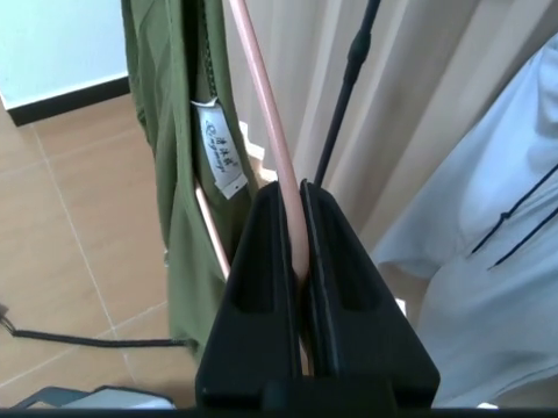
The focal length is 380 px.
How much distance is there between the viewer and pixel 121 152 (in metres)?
1.549

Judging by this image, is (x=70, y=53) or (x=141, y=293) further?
(x=70, y=53)

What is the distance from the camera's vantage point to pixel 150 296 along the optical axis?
3.882 feet

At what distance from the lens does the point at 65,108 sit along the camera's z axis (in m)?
1.699

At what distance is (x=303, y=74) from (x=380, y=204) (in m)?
0.419

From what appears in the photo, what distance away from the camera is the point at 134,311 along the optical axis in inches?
45.26

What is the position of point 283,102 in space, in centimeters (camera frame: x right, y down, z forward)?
(1.1, -32.1, 113.8)

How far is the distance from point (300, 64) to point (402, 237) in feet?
1.726

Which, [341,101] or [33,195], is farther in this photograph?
[33,195]

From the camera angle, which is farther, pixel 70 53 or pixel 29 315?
pixel 70 53

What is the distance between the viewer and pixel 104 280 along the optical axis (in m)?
1.204

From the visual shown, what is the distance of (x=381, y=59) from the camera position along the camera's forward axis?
0.838m

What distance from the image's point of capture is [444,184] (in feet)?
1.909

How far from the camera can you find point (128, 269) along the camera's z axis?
123.4 cm

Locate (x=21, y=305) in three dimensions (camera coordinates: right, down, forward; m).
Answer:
(-0.804, 0.303, 1.128)

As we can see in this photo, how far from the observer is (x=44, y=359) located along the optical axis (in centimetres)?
104.2

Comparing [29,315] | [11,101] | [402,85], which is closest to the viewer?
[402,85]

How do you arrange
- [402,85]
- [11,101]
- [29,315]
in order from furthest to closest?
[11,101]
[29,315]
[402,85]

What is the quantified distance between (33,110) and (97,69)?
35.4 centimetres

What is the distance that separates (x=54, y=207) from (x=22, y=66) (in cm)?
66.1

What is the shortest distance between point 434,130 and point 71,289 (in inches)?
44.91

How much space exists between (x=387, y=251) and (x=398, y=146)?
0.263 metres

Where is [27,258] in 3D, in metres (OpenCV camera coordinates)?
(-0.854, 0.168, 1.231)
